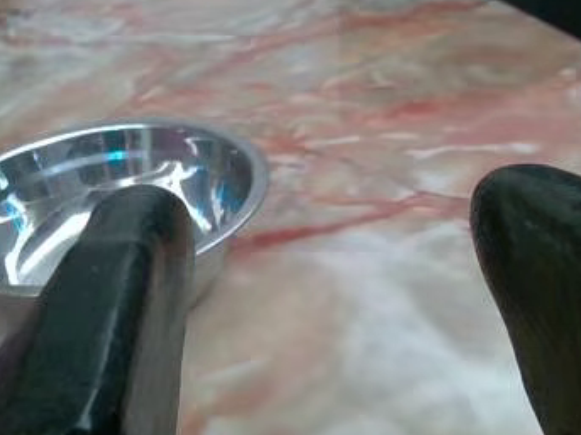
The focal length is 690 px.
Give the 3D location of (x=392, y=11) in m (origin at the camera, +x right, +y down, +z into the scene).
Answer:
(0.100, -0.206, 0.687)

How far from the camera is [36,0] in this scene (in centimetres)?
85.1

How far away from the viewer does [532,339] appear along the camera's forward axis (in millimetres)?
88

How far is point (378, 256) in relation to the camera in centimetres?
30.4

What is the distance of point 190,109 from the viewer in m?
0.484

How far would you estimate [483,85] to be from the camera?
0.486m

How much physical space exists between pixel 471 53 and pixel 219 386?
40.2cm

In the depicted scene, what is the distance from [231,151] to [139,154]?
0.053 m

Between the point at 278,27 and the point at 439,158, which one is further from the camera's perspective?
the point at 278,27

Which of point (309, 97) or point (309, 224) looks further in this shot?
point (309, 97)

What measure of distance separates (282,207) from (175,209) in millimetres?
258

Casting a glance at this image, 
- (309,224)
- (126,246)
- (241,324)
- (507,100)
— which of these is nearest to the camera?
(126,246)

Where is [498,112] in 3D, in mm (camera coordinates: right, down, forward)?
(132, -67, 443)

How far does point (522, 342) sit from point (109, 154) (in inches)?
10.64

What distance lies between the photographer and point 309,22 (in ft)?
2.184

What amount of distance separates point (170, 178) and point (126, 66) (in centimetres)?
29.0

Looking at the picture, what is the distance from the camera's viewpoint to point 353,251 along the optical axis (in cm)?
30.9

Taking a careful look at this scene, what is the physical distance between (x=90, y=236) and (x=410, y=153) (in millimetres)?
334

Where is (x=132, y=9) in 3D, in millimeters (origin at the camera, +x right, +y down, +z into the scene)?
(-182, -240, 775)

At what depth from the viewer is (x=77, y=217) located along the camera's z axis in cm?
32.0

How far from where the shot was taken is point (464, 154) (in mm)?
392

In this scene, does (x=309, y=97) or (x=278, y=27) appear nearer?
(x=309, y=97)

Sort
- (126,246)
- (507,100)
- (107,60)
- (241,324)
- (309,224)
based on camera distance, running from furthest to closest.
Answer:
(107,60) > (507,100) > (309,224) > (241,324) > (126,246)
